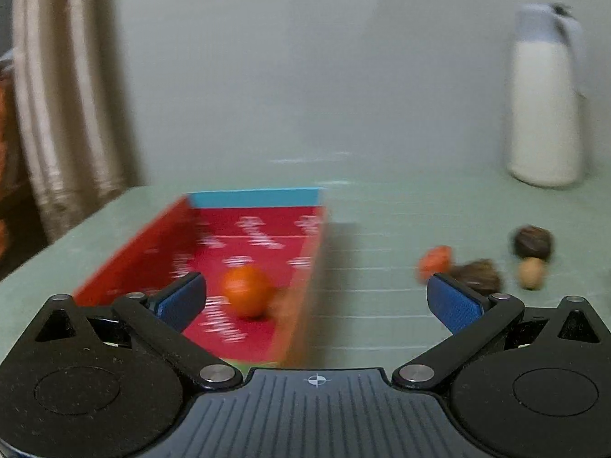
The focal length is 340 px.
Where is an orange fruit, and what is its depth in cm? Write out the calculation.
Location: (247, 291)
Edge pixels: (236, 267), (262, 317)
Span in pixels = sqrt((262 - 236)^2 + (317 - 267)^2) = 56 px
Physical span ≈ 4.4 cm
Distance = focal length * physical span / span in pixels = 340 * 4.4 / 56 = 26.7 cm
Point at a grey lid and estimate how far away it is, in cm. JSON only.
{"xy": [538, 24], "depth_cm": 35.8}
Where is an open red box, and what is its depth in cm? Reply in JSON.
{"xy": [281, 225], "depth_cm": 38.5}
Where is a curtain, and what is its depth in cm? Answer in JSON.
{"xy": [63, 61], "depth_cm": 53.9}
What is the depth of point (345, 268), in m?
0.32
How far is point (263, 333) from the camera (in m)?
0.24
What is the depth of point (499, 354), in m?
0.06
